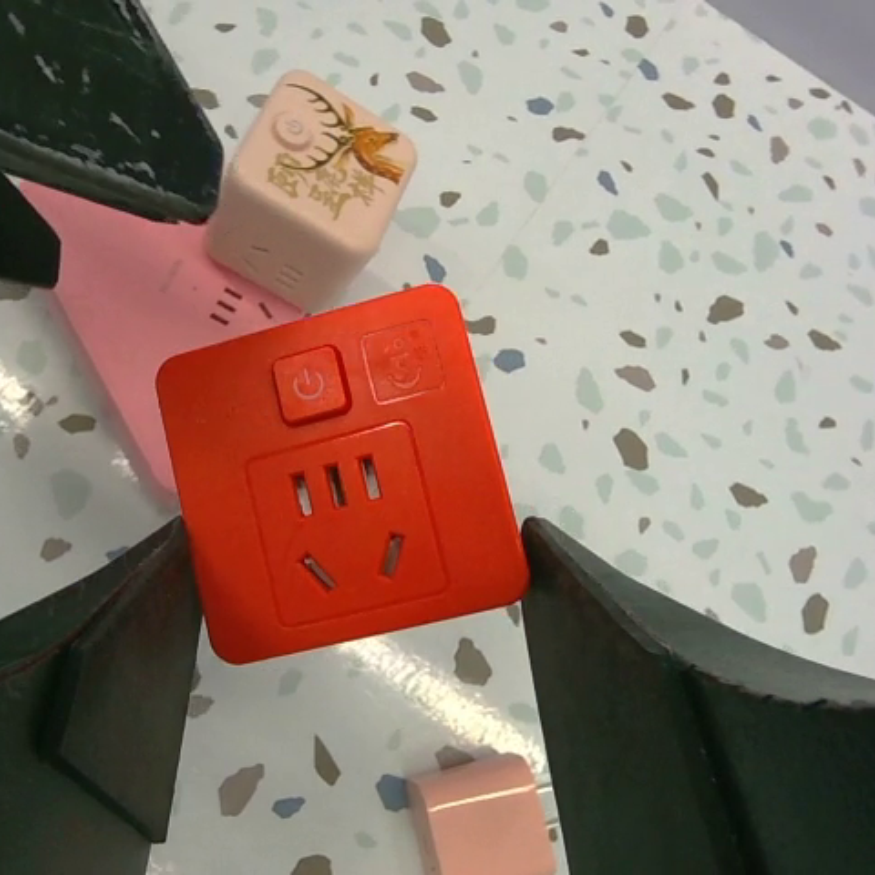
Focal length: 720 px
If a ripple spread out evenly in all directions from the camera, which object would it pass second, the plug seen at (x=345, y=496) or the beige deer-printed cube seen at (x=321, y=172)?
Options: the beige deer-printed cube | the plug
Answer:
the beige deer-printed cube
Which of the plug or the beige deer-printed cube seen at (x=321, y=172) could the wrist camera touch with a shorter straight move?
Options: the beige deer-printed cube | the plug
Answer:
the plug
